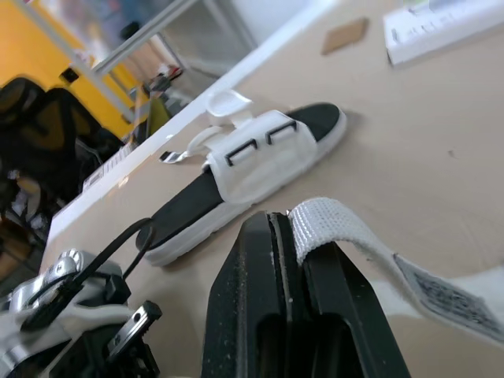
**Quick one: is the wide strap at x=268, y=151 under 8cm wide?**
yes

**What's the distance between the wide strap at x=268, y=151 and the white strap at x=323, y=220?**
19.0cm

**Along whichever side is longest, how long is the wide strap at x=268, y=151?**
9.0cm

